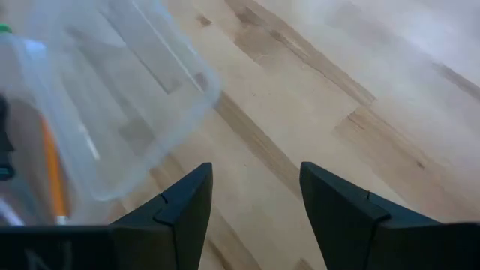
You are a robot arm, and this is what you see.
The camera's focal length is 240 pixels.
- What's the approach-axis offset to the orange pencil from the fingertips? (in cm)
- 9 cm
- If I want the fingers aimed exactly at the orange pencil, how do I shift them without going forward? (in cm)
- Left 17 cm and down 6 cm
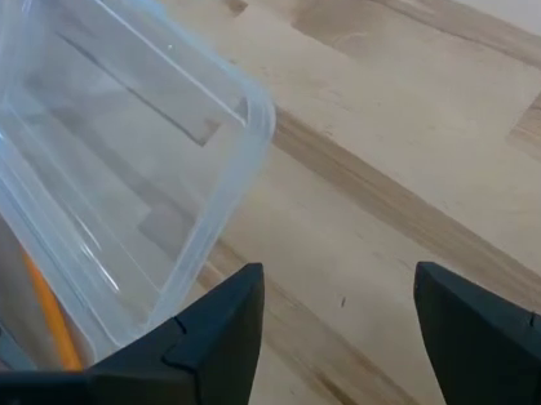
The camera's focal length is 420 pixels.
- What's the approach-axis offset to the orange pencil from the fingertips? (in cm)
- 9 cm
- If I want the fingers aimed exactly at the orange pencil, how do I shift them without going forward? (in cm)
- Left 14 cm and down 8 cm
